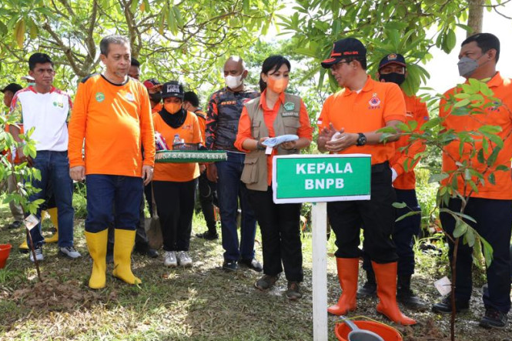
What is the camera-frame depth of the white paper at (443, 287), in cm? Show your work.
Edges: (437, 279), (447, 294)
Physical size across the view ≈ 11.9 cm
Apparent size = √((447 − 437)² + (294 − 279)²) = 18 px
Focal length ≈ 410 px
Depth = focal length × physical size ÷ apparent size = 410 × 11.9 ÷ 18 = 271.1 cm
